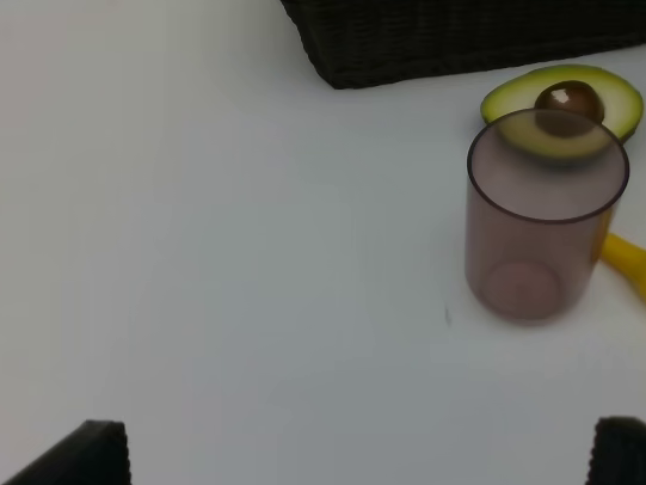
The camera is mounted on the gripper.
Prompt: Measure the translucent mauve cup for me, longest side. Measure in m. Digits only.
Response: 0.102

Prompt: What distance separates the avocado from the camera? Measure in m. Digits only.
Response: 0.413

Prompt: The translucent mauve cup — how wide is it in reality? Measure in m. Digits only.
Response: 0.061

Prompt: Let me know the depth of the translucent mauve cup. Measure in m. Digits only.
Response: 0.345

